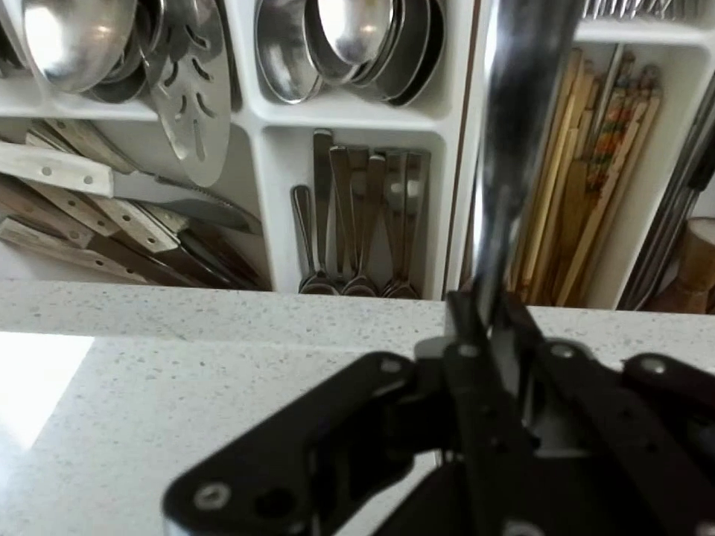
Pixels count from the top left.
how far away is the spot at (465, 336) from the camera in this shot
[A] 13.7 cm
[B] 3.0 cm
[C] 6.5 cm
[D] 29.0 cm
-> [A]
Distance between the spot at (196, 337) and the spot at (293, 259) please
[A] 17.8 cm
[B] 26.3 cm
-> [A]
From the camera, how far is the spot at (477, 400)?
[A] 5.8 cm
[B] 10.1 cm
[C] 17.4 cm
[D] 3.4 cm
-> [B]
